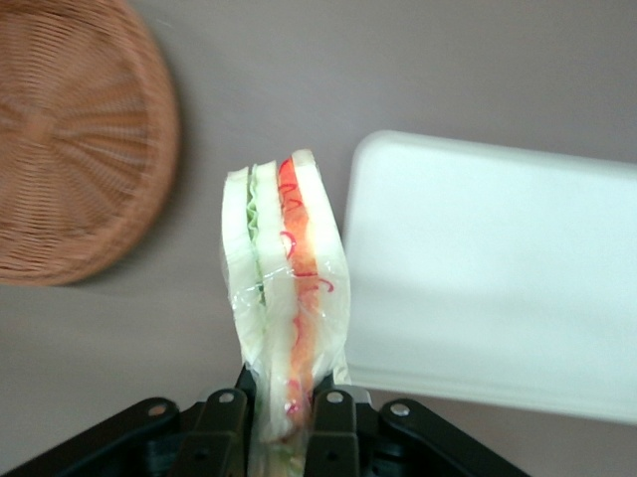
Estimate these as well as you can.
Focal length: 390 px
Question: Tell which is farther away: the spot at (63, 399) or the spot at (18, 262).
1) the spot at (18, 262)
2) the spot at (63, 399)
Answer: 2

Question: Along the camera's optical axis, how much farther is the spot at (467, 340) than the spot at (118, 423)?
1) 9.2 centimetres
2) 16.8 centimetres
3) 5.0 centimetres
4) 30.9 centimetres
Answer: 4

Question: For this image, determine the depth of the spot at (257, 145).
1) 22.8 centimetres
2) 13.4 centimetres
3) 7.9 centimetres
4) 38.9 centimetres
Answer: 4

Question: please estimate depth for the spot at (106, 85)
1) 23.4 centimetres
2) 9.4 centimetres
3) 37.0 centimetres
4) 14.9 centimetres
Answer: 3

